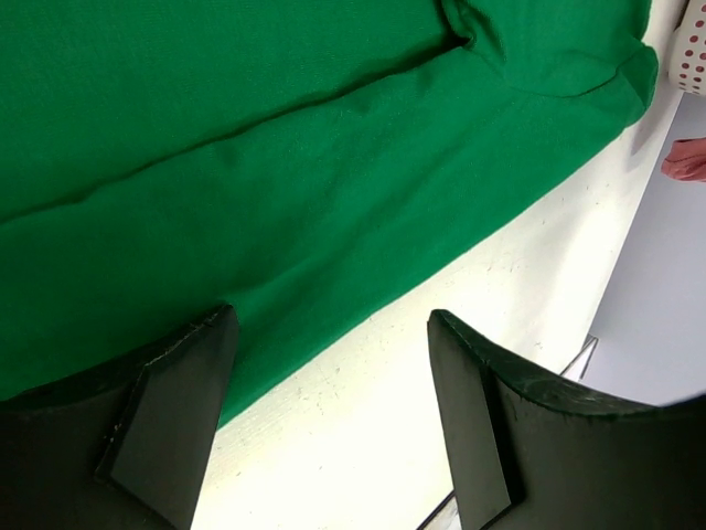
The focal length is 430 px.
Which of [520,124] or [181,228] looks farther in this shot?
[520,124]

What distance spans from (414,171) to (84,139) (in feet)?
0.415

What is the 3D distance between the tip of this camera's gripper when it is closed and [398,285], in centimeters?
6.3

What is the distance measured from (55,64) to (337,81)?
0.273 feet

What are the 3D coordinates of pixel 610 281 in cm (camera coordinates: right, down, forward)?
(41.9, 1.8, 67.7)

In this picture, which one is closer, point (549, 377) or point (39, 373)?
point (549, 377)

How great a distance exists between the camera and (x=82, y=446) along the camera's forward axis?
0.067 metres

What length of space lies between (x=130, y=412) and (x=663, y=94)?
21.56 inches

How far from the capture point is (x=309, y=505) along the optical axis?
25.6 cm

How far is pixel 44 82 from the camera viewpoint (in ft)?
0.299

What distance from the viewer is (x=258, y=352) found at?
0.165 m

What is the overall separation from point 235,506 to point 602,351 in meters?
0.726

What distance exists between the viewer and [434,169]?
196 mm

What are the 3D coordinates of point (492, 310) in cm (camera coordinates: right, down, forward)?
(11.6, 3.2, 33.8)

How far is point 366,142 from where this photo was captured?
0.161 meters

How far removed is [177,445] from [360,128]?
0.384 ft

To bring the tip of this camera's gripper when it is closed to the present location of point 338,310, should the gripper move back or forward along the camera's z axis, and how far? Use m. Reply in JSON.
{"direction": "forward", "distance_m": 0.035}

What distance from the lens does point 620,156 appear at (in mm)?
417

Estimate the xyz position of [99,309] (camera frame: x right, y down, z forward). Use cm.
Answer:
(-6.8, 1.1, 12.0)

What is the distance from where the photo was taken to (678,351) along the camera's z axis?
648 mm

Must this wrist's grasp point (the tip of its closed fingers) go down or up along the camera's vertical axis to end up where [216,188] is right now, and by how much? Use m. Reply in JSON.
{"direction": "up", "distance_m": 0.041}

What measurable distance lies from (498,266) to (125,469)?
0.278m

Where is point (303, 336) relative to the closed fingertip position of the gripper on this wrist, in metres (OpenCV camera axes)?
(-0.011, 0.010, 0.026)

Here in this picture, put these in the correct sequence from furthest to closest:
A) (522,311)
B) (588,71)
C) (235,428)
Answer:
(522,311) → (588,71) → (235,428)

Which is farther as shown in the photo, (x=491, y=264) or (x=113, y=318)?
(x=491, y=264)

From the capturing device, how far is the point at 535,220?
1.074ft

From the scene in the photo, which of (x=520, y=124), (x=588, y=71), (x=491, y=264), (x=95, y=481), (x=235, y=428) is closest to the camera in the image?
(x=95, y=481)
